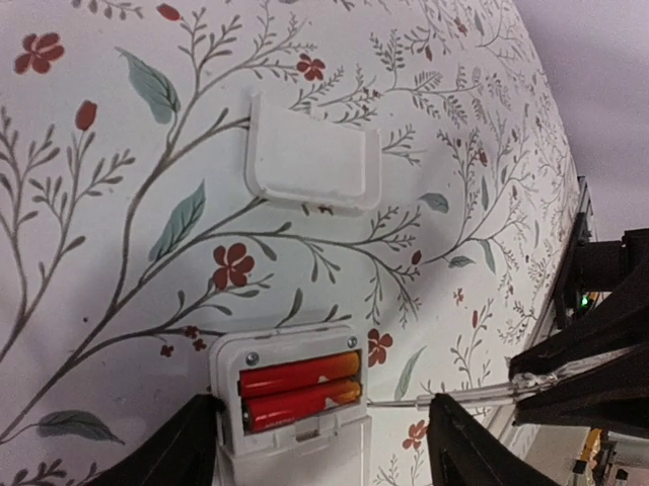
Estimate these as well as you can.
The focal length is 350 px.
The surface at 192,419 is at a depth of 0.077 m.
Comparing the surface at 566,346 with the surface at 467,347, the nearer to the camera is the surface at 566,346.
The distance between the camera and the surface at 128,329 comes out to 0.087 m.
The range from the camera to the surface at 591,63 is 0.360 m.
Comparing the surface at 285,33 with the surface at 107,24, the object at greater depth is the surface at 285,33.
